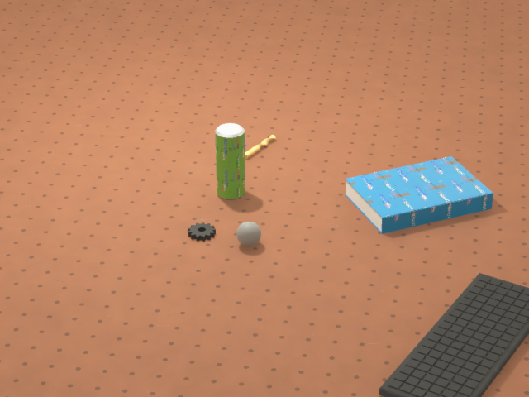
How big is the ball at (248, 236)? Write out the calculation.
Real span ≈ 4.1 cm
Edges: (248, 222), (248, 246)
Span in pixels = 246 − 222 = 24 px
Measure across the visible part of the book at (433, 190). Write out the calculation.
Real span ≈ 23.0 cm
Edges: (357, 207), (480, 181)
Span in pixels = √((480 − 357)² + (207 − 181)²) = 126 px
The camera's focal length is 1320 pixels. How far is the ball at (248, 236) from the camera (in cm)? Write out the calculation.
Distance = focal length × real span / span in pixels = 1320 × 4.1 / 24 = 225.5 cm
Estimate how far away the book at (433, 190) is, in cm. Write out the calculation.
Distance = focal length × real span / span in pixels = 1320 × 23.0 / 126 = 241.0 cm
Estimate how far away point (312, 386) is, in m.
1.944
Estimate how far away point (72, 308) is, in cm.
212.4
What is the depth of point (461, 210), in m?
2.361
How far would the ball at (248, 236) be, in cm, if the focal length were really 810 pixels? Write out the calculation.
Distance = focal length × real span / span in pixels = 810 × 4.1 / 24 = 138.4 cm
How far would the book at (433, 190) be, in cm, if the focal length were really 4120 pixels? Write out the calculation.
Distance = focal length × real span / span in pixels = 4120 × 23.0 / 126 = 752.1 cm
